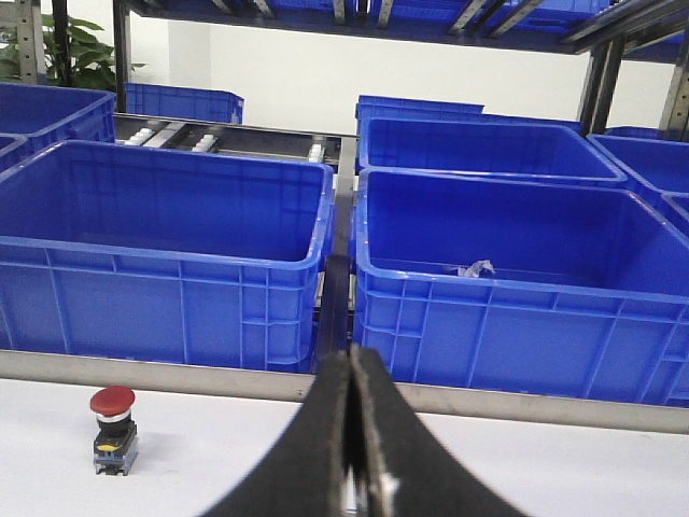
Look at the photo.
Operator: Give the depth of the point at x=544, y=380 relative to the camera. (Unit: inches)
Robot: 23.9 in.
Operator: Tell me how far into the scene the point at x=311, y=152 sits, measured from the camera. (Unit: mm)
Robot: Roughly 1384 mm from the viewpoint.
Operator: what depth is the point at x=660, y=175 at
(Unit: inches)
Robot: 43.3 in or so.
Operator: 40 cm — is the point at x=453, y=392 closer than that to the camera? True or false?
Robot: False.
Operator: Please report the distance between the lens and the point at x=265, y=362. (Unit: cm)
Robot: About 61.1 cm.
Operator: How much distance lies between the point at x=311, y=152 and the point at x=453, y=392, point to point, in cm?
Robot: The distance is about 90.4 cm.
